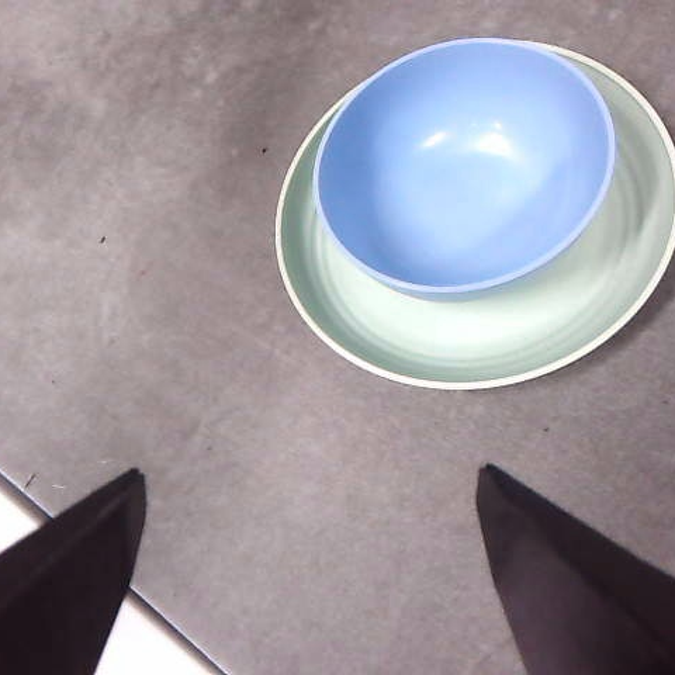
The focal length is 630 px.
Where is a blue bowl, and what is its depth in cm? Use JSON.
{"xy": [463, 165], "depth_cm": 36.2}
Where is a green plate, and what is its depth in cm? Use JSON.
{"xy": [513, 333], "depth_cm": 31.6}
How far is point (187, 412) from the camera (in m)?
0.36
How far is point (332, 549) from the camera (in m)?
0.31
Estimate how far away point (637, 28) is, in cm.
35.9
